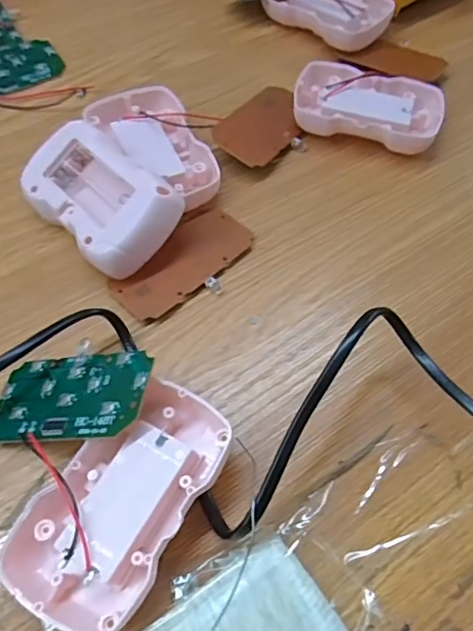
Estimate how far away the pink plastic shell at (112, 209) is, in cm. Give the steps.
Edges: (39, 148), (158, 250)
Actual span ≈ 7.9 cm
Span in the image = √((158 − 39)² + (250 − 148)²) = 157 px
Focal length ≈ 540 px
Depth = focal length × actual span ÷ span in the image = 540 × 7.9 ÷ 157 = 27.2 cm
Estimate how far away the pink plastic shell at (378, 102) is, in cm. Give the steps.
Edges: (293, 89), (443, 123)
Actual span ≈ 9.4 cm
Span in the image = √((443 − 293)² + (123 − 89)²) = 154 px
Depth = focal length × actual span ÷ span in the image = 540 × 9.4 ÷ 154 = 33.0 cm
